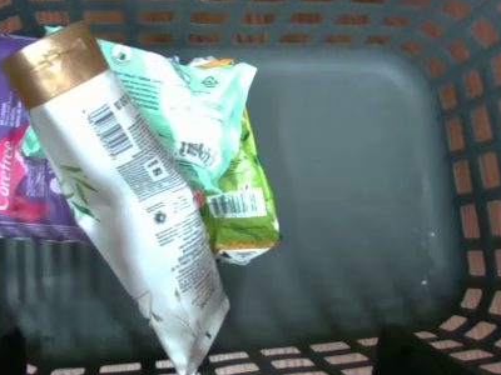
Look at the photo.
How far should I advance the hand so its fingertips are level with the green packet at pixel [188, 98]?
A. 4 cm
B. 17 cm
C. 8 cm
B. 17 cm
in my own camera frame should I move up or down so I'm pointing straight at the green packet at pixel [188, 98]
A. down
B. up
B. up
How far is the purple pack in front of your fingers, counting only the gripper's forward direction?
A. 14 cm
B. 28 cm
A. 14 cm
